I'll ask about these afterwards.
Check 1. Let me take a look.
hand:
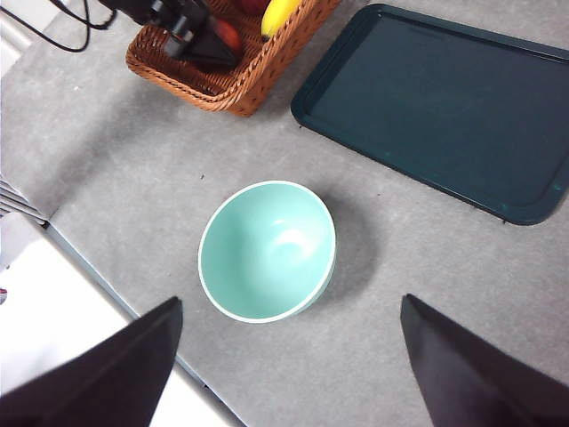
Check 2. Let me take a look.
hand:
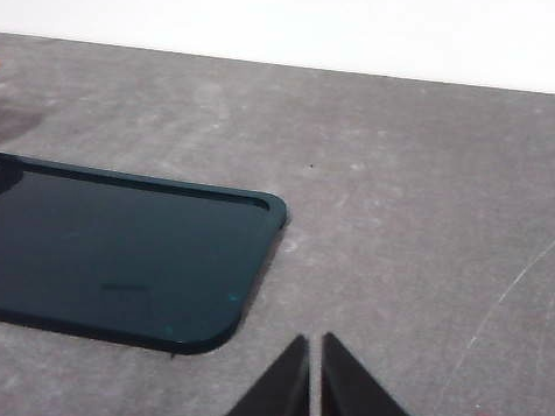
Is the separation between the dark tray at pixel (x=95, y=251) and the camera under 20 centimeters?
no
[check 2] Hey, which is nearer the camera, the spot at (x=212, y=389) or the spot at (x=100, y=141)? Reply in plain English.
Looks like the spot at (x=212, y=389).
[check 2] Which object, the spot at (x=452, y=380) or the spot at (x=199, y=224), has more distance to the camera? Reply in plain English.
The farther one is the spot at (x=199, y=224).
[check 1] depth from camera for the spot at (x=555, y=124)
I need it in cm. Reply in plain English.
It's about 33.2 centimeters away.
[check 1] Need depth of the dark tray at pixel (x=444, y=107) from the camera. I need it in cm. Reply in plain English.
Depth: 37.3 centimeters.
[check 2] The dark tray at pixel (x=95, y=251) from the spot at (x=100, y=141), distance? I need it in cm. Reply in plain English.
Looks like 17.6 centimeters.
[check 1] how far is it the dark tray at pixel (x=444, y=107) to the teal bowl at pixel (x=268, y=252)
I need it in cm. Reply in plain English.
Best guess: 21.3 centimeters.
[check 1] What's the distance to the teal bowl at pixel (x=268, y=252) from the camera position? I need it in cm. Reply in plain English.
About 38.0 centimeters.
